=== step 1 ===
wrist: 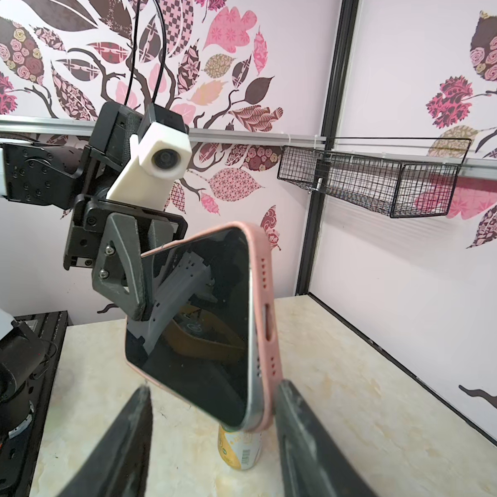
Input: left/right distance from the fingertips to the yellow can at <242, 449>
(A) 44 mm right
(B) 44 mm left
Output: A
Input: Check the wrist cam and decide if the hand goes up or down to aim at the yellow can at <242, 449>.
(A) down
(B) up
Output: A
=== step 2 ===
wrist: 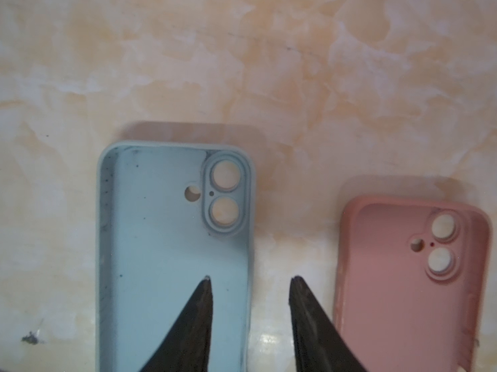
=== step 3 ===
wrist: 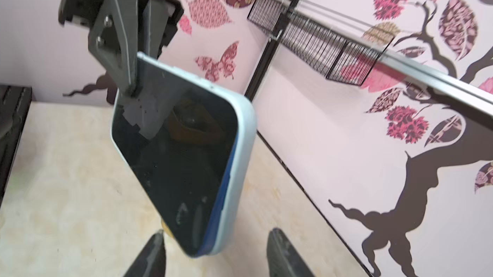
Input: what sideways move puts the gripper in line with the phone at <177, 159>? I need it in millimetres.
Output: 19 mm left
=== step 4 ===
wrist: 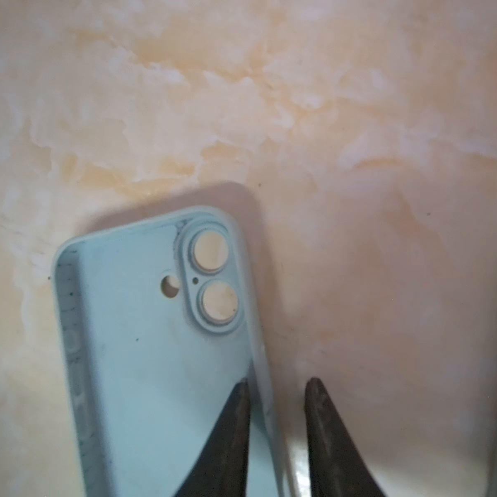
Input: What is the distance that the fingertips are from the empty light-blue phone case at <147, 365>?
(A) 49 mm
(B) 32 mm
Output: A
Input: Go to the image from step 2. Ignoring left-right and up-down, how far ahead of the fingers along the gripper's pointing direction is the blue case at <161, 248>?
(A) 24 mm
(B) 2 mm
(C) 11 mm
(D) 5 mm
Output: A
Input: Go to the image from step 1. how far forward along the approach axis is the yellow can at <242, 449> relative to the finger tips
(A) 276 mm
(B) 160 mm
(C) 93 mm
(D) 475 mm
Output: B
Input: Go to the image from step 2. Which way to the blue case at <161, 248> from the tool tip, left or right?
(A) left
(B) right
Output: A
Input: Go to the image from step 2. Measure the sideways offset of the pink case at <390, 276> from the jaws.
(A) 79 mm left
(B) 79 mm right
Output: B
